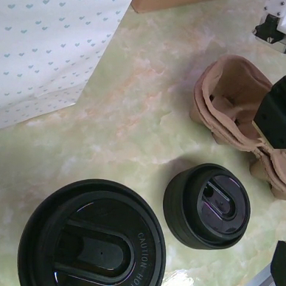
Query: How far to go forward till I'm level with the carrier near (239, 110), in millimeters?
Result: ~289 millimeters
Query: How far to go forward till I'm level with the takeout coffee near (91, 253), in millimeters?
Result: ~39 millimeters
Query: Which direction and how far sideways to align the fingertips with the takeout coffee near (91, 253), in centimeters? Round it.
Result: left 2 centimeters
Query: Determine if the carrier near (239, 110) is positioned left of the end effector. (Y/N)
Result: N
